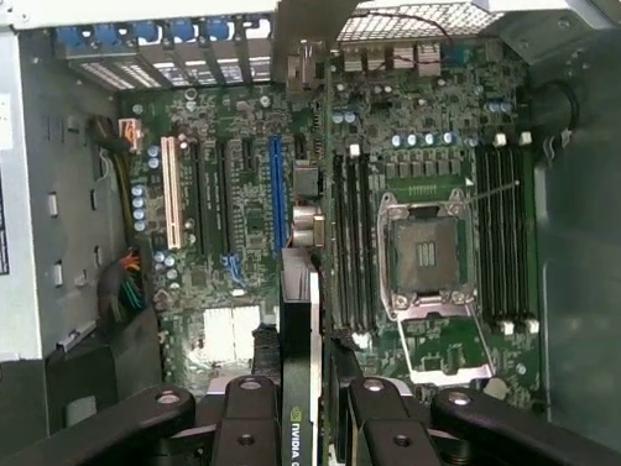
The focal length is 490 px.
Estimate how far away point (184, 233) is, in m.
0.38
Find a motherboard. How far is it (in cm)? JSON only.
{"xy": [395, 171], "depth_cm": 38.6}
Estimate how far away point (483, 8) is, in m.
0.24
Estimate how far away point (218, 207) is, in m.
0.38
